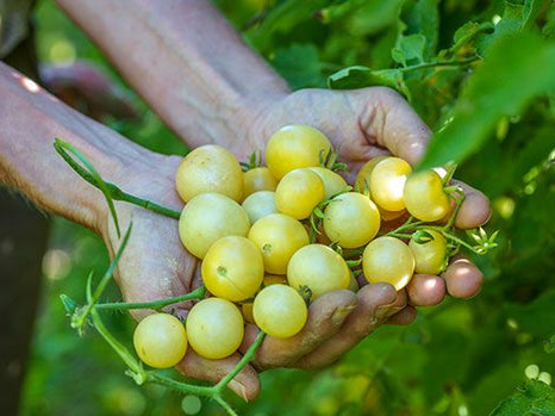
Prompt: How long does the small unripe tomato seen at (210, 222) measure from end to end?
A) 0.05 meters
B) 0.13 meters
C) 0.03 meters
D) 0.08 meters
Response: C

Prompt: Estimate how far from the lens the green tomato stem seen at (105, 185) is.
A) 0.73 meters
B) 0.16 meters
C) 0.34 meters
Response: A

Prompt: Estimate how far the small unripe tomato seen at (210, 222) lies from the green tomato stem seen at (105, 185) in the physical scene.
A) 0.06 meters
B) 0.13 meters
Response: A

